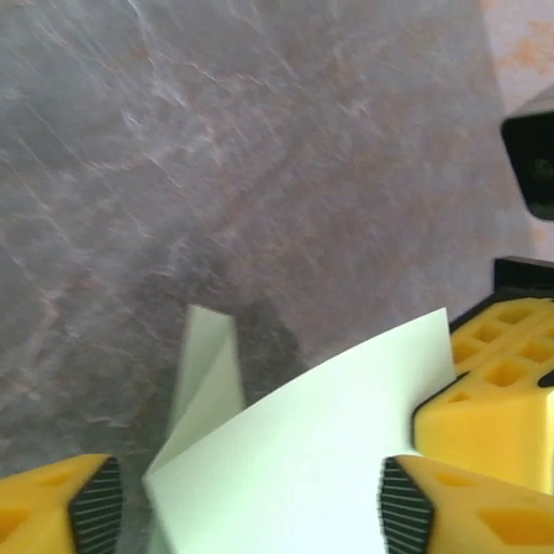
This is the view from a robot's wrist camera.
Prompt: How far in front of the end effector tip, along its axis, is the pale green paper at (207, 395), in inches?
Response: 2.4

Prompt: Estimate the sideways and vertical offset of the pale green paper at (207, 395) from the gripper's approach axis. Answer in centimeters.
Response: 1.4 to the left; 2.7 down

